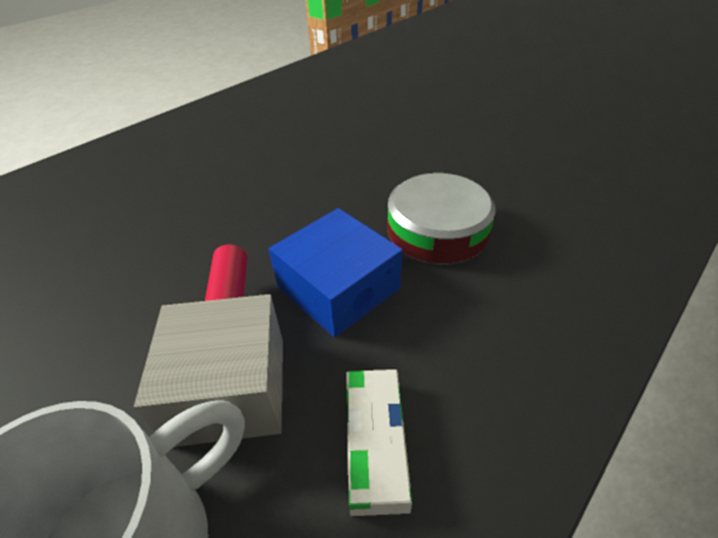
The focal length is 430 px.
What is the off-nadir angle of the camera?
About 45°.
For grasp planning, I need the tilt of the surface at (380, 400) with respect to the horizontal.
About 0°.
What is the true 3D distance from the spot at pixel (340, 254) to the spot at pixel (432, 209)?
About 89 millimetres.
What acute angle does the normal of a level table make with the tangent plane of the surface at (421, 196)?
About 90°.
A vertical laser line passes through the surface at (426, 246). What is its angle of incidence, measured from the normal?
About 90°.
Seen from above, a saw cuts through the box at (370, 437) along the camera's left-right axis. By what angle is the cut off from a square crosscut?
About 0°.
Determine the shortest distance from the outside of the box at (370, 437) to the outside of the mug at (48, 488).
About 54 millimetres.
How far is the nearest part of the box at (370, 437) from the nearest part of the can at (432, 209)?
About 108 millimetres.
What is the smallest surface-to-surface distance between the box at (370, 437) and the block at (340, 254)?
About 38 millimetres.
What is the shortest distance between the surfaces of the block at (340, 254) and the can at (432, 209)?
About 27 millimetres.
